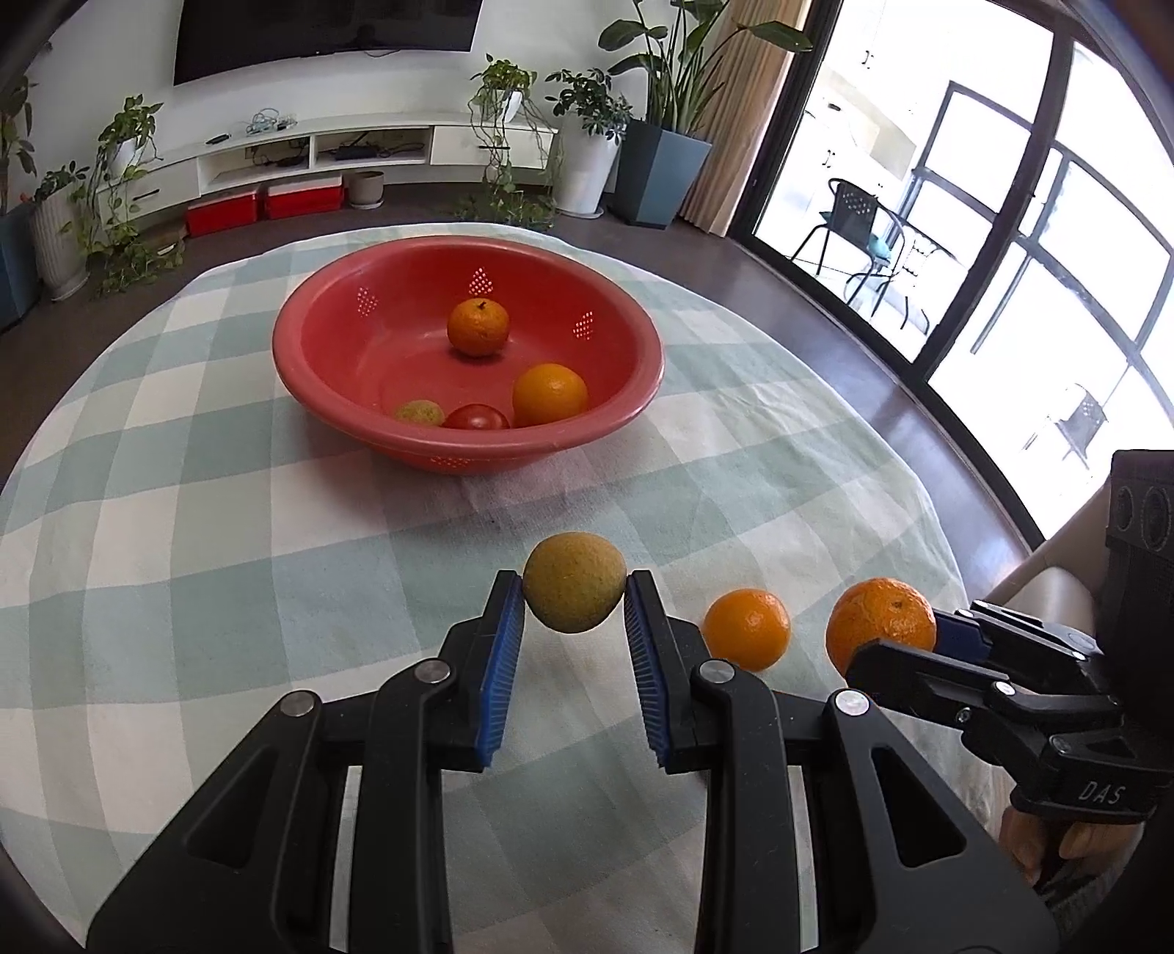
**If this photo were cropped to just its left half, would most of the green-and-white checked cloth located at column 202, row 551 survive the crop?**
Yes.

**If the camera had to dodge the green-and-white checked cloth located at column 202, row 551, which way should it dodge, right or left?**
Right.

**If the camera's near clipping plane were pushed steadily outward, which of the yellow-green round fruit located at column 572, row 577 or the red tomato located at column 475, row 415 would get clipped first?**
The yellow-green round fruit.

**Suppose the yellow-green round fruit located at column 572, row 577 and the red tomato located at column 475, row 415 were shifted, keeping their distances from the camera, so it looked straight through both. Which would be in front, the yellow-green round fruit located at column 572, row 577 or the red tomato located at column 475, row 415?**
The yellow-green round fruit.

